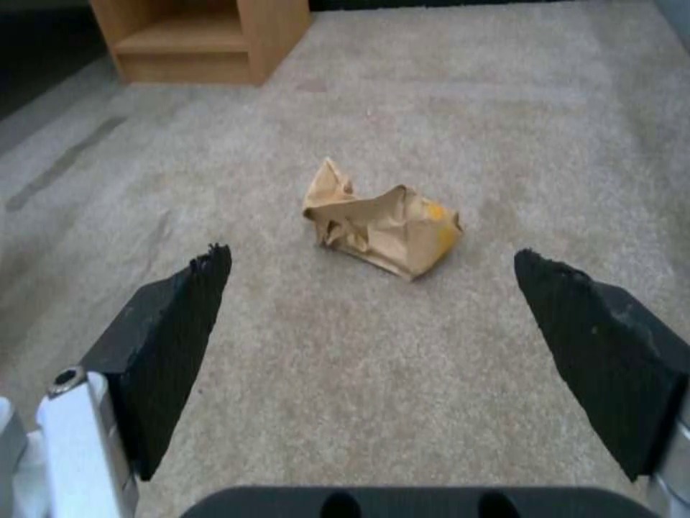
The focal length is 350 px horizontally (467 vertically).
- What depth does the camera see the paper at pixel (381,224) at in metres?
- ~0.432 metres
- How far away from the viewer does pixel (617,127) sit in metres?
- ~0.511 metres
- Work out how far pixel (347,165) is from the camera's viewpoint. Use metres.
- ~0.559 metres
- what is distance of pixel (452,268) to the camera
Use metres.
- ~0.411 metres
